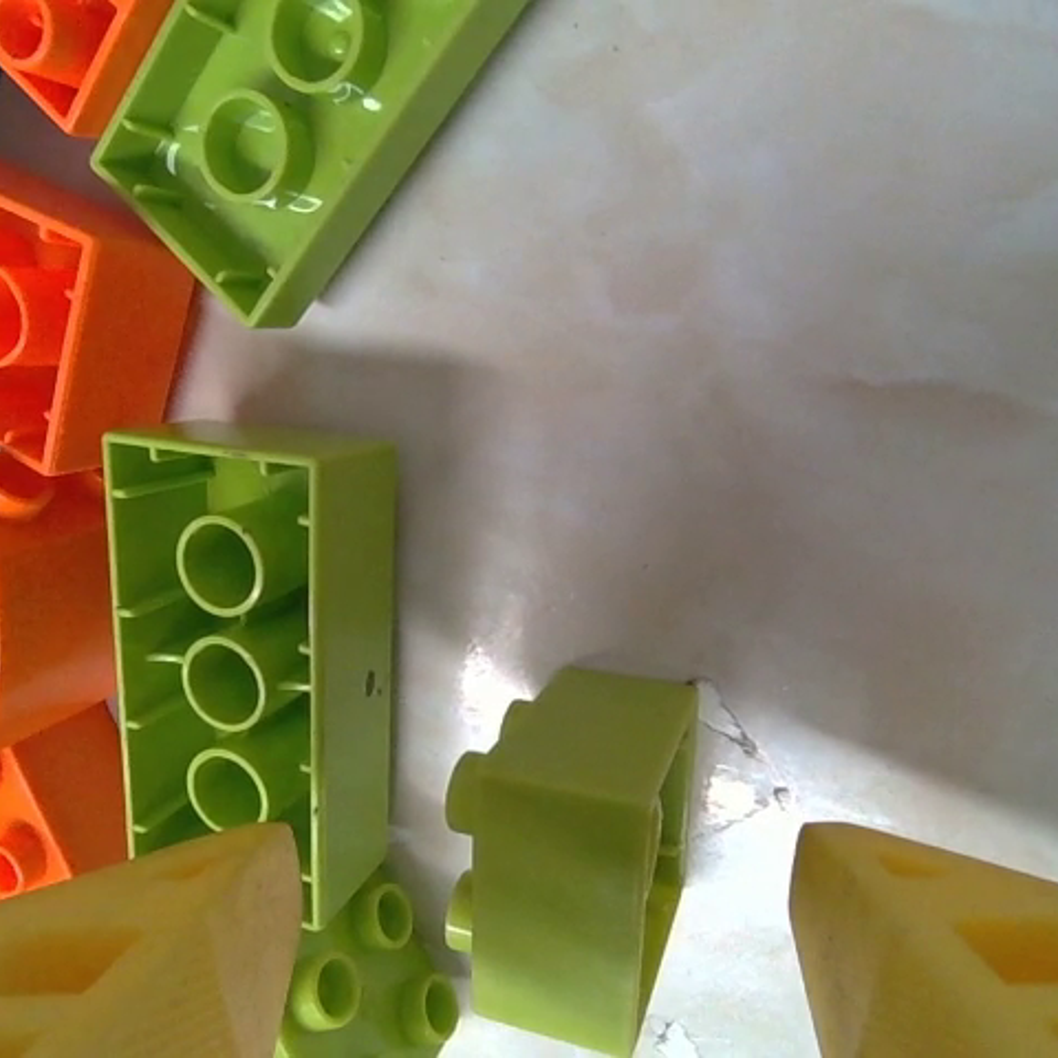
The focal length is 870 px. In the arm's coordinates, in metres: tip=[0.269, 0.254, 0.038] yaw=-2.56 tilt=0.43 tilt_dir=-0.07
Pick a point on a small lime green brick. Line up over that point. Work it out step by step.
Small lime green brick: pixel (574, 838)
Spot straight below the gripper: (546, 866)
Error right in the picture ≈ 0.004 m
Error up in the picture ≈ 0.004 m
Picture right, in the arm's axes = (cos(yaw), sin(yaw)) = (cos(-2.56), sin(-2.56)) = (-0.836, -0.549)
Picture up, in the arm's axes = (-sin(yaw), cos(yaw)) = (0.549, -0.836)
Move = error right * picture right + error up * picture up = 0.004 * (-0.836, -0.549) + 0.004 * (0.549, -0.836) = (-0.001, -0.006) m
New position = tip + move = (0.269, 0.254) + (-0.001, -0.006) = (0.268, 0.248) m
Length of the move = sqrt((-0.001)^2 + (-0.006)^2) = 0.006 m
Lined up to begin with (within 0.02 m)? 0.006 < 0.02, so yes
